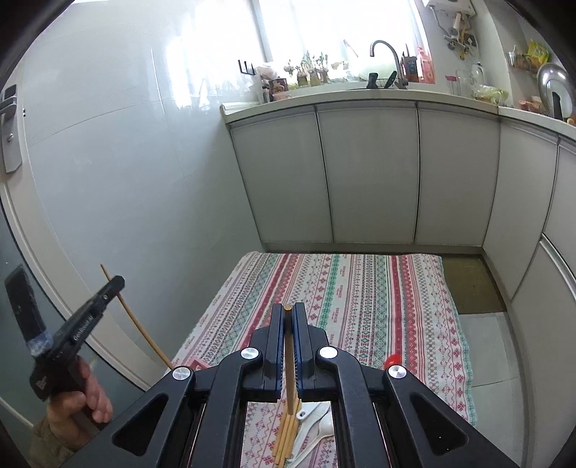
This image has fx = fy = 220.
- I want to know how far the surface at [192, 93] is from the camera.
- 63.0cm
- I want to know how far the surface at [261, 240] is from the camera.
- 124.0cm
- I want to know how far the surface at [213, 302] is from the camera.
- 56.3cm
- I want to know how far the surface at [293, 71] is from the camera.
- 108.9cm
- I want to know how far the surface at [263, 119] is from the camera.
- 82.2cm
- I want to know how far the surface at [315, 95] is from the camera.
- 69.4cm
